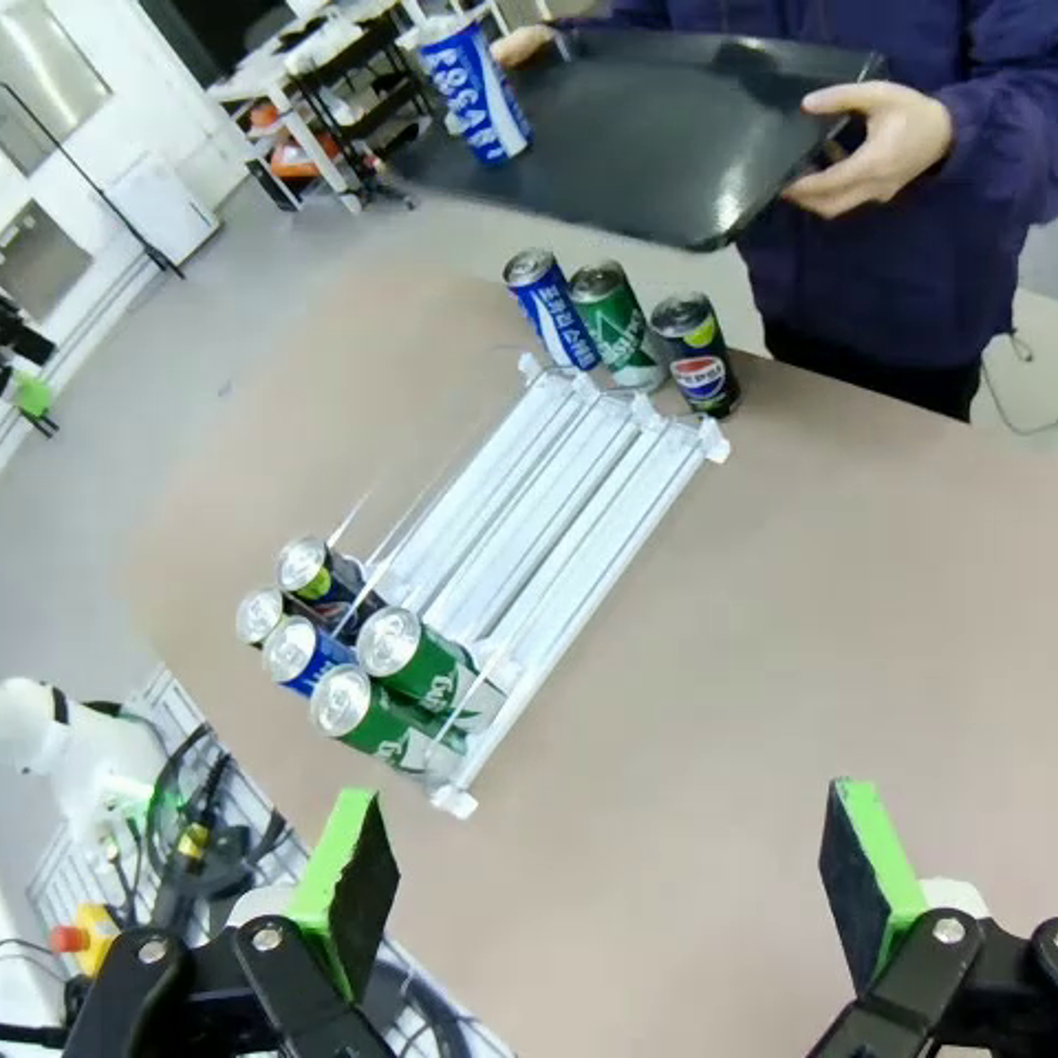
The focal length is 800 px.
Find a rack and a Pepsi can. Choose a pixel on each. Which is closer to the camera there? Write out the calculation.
Rack: at (514, 549), depth: about 69.5 cm
Pepsi can: at (684, 320), depth: about 61.3 cm
Compare the depths: 61.3 < 69.5
Closer: Pepsi can
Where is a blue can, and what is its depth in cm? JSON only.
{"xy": [532, 274], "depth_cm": 68.3}
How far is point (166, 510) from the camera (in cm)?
94.8
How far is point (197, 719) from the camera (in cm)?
93.1
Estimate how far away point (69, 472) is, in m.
3.002
